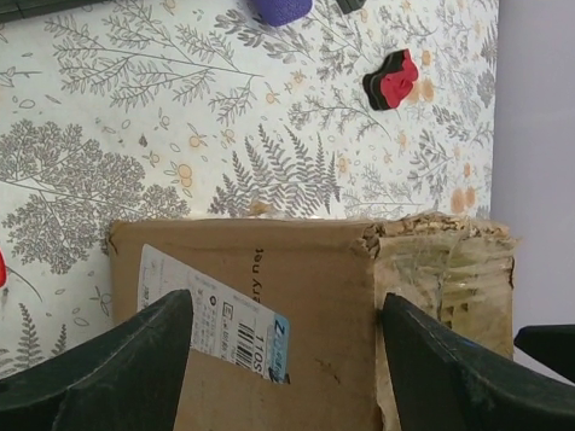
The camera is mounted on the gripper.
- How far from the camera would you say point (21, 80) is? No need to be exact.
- I'd estimate 11 in.
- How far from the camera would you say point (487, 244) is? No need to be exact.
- I'd estimate 8 in.
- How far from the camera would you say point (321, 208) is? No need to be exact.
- I'd estimate 18 in.
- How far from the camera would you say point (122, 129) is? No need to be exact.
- I'd estimate 12 in.
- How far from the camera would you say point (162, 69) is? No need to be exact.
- I'd estimate 13 in.
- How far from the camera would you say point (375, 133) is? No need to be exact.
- I'd estimate 20 in.
